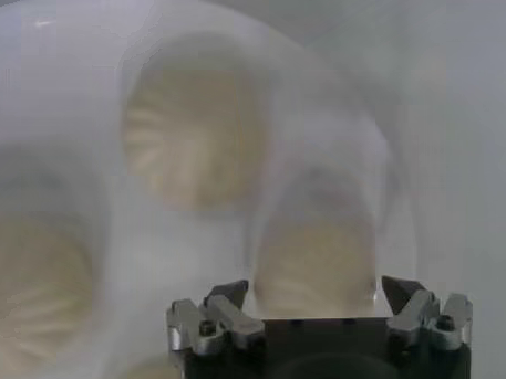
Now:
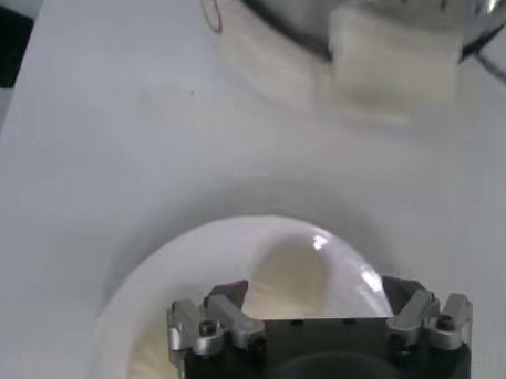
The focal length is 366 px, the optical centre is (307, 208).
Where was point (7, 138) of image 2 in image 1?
out of view
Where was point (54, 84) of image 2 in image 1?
out of view
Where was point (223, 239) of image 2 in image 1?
[40, 48]
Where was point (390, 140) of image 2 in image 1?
out of view
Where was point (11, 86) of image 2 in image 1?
out of view
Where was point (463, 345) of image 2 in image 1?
on the gripper
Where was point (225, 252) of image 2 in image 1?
[55, 76]
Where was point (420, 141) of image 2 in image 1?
out of view
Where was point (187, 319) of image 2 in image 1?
on the gripper
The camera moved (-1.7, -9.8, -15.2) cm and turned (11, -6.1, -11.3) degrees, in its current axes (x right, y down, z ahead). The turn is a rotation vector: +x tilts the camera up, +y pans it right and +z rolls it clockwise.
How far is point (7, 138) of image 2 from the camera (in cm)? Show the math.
In image 1: out of view, so can't triangulate
Estimated depth ≈ 34.6 cm
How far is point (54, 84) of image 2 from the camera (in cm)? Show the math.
In image 1: out of view, so can't triangulate
Estimated depth ≈ 36.0 cm
